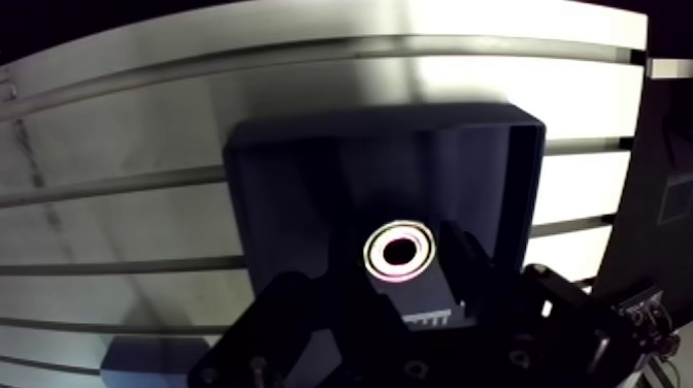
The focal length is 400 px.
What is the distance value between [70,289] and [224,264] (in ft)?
0.356

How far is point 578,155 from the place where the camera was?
17.9cm

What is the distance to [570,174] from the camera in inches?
7.25

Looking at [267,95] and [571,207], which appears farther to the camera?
[571,207]

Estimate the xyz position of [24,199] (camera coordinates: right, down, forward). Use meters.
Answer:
(-0.177, 0.001, 0.178)

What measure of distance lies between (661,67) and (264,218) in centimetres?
23.3

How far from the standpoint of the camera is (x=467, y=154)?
16.9cm

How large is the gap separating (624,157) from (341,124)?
0.546 ft

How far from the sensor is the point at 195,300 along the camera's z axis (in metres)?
0.209

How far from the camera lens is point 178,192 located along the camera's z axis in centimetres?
17.8

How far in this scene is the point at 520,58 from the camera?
0.510 feet

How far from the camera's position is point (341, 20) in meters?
0.146

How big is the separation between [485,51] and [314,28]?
7.6cm

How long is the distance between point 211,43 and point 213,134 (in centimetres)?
4.0

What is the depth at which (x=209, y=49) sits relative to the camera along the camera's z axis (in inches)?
5.84

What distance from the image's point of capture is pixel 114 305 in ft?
0.689

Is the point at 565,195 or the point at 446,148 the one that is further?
the point at 565,195

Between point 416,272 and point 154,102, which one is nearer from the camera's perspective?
point 154,102

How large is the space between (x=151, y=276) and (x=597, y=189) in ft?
0.841

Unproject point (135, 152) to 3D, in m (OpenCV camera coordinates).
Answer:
(-0.091, -0.021, 0.167)

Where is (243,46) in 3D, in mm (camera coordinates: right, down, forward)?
(-35, -61, 149)
